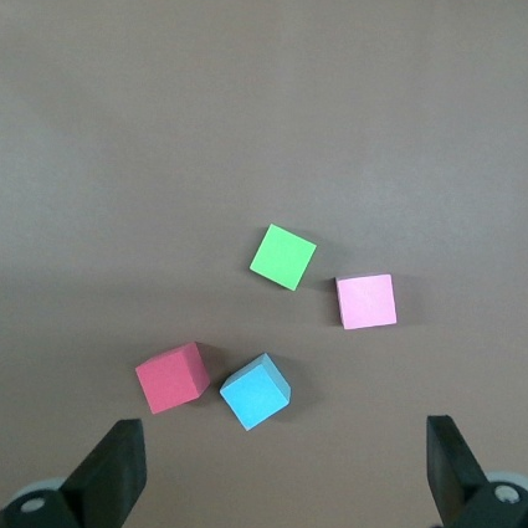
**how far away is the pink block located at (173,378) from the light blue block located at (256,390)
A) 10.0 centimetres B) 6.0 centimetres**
A

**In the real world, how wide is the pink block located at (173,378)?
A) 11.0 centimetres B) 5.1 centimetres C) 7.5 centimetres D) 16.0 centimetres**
C

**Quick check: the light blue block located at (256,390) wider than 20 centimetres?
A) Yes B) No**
B

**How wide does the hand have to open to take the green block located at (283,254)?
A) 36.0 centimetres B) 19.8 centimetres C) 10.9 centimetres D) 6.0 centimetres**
D

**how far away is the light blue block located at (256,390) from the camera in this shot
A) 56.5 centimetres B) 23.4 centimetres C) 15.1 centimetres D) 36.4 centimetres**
A

